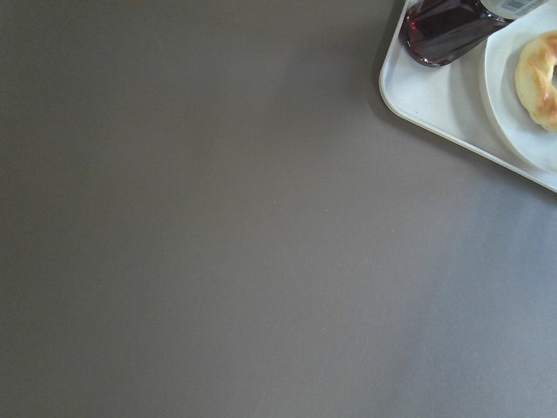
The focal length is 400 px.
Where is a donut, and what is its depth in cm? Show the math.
Pixel: (536, 91)
Edges: (536, 38), (536, 122)
Size in the image = 122 − 38 = 84 px
Real size ≈ 8.7 cm
Depth = focal length × real size ÷ size in the image = 400 × 8.7 ÷ 84 = 41.4 cm
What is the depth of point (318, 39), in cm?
37.5
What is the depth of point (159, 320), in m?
0.333
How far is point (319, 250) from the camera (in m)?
0.366
